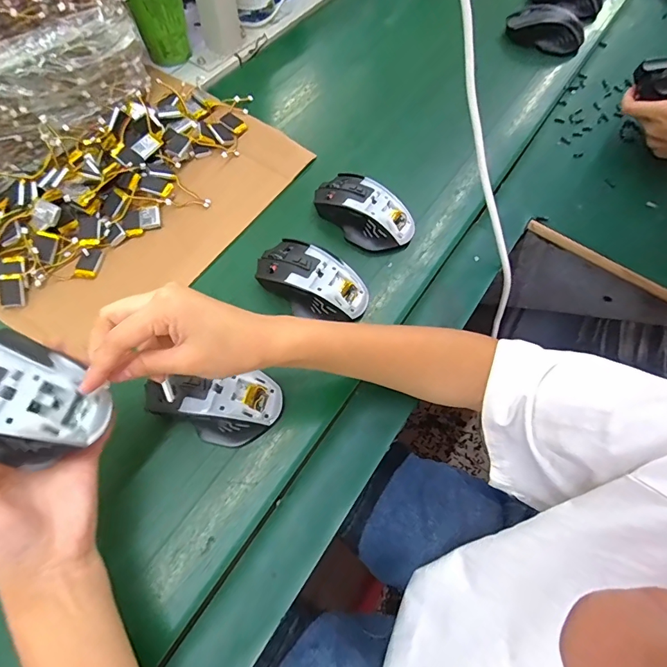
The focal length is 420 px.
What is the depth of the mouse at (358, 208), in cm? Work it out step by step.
Opposite edges: (329, 180), (404, 246)
Actual span ≈ 11.1 cm
Apparent span = √((404 - 329)² + (246 - 180)²) = 100 px
Distance = focal length · actual span / apparent span = 420 · 11.1 / 100 = 46.6 cm
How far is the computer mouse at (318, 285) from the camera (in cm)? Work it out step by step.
Opposite edges: (272, 247), (358, 320)
Actual span ≈ 11.2 cm
Apparent span = √((358 - 272)² + (320 - 247)²) = 113 px
Distance = focal length · actual span / apparent span = 420 · 11.2 / 113 = 41.6 cm
